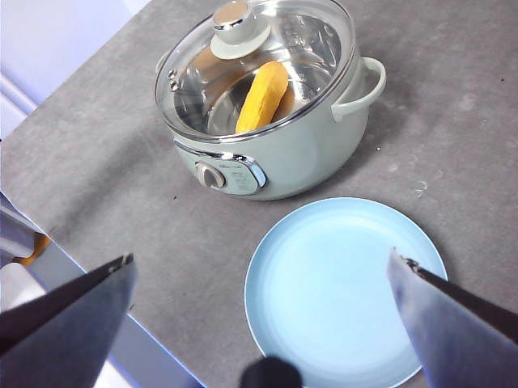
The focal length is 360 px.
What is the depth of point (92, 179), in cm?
60.6
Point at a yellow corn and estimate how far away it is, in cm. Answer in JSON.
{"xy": [270, 81], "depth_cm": 46.7}
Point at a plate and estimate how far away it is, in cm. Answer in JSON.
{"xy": [320, 309], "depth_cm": 37.6}
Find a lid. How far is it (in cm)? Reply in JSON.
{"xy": [202, 88], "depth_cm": 48.8}
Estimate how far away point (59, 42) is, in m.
1.366
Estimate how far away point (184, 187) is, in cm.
53.4
